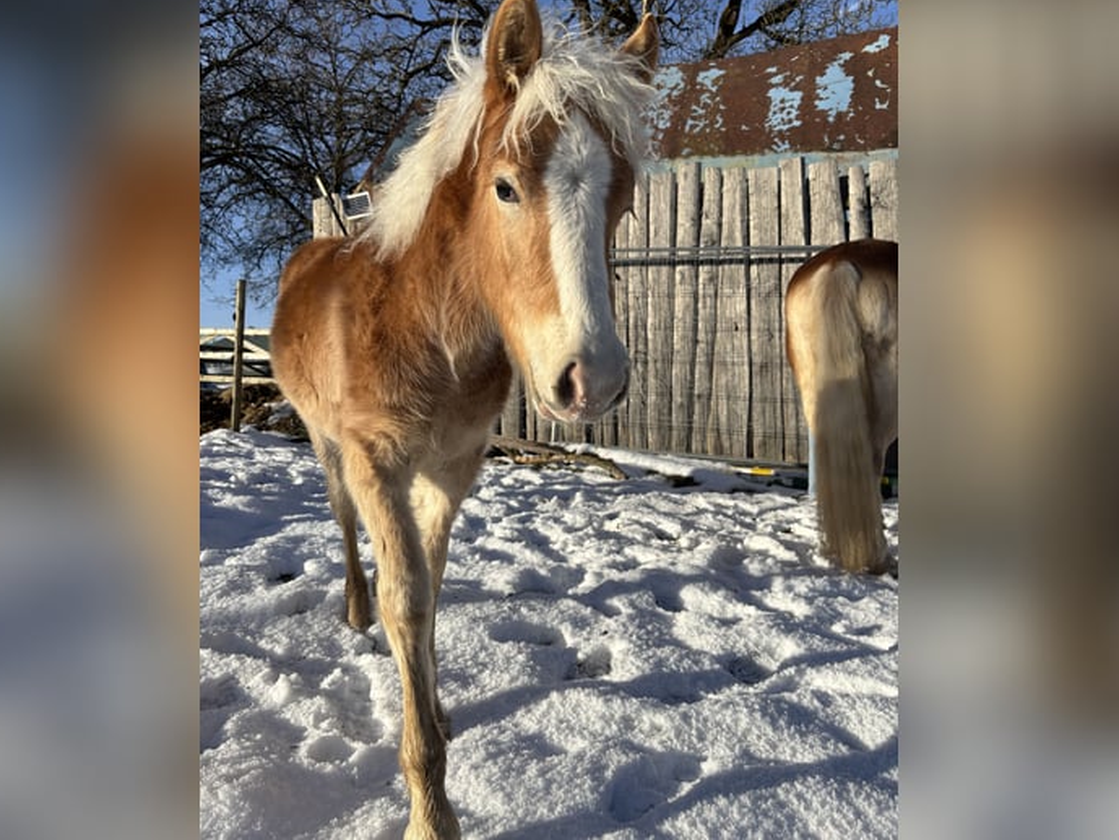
### What's the biggest dimension of the weathered fence plank located at (x=788, y=268)? (Unit: m)
1.73 m

